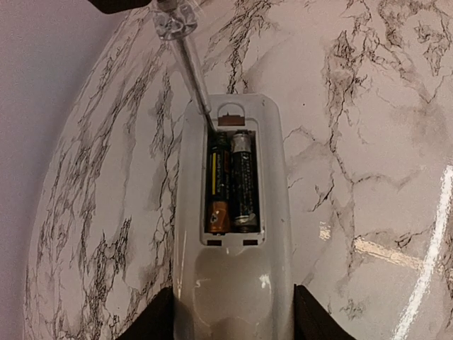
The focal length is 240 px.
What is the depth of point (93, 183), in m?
0.306
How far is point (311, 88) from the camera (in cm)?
19.7
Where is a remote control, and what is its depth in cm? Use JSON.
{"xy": [233, 284], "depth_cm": 8.1}
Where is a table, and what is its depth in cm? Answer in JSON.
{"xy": [368, 106], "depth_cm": 17.0}
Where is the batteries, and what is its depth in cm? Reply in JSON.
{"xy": [242, 180], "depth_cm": 9.8}
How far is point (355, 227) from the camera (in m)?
0.154
